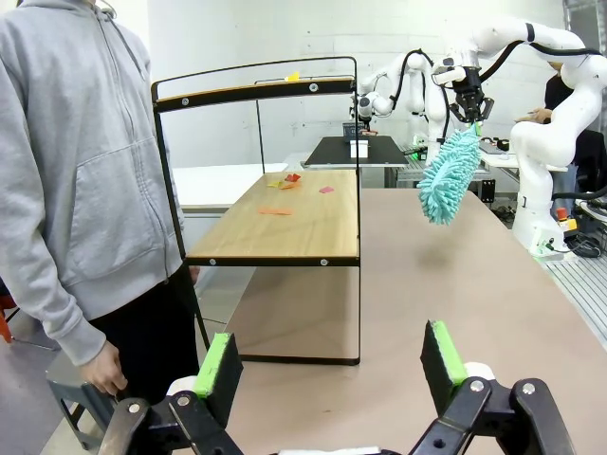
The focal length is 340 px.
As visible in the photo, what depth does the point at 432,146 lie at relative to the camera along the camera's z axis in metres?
1.928

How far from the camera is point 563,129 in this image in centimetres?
71.8

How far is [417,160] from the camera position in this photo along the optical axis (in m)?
2.147

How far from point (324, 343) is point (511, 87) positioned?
3624 mm

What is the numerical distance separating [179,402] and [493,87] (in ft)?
12.349

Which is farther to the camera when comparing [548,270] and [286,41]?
[286,41]

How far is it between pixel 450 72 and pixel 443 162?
263 mm

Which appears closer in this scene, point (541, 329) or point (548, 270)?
point (541, 329)

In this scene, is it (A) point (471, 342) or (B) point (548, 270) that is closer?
(A) point (471, 342)

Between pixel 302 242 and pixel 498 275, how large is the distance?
16.39 inches

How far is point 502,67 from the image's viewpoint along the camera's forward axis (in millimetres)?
2793

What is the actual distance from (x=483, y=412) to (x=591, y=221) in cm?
138.8

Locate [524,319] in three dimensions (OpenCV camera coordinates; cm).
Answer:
(33.6, 11.7, 46.0)

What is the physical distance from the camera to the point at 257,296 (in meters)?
0.589

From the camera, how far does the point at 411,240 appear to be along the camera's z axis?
0.746 metres

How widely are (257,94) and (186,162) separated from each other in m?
2.080

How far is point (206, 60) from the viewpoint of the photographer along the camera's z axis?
93.06 inches

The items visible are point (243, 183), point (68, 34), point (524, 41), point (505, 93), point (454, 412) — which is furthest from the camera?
point (505, 93)

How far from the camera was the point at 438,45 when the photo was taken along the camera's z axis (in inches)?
114.83

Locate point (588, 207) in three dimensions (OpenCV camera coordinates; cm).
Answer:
(102.7, -14.2, 97.0)

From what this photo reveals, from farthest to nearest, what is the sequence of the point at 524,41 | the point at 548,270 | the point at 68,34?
1. the point at 548,270
2. the point at 524,41
3. the point at 68,34

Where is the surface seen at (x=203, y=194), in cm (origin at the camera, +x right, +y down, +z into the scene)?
(-39.3, -18.6, 120.6)

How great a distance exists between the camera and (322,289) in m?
0.595
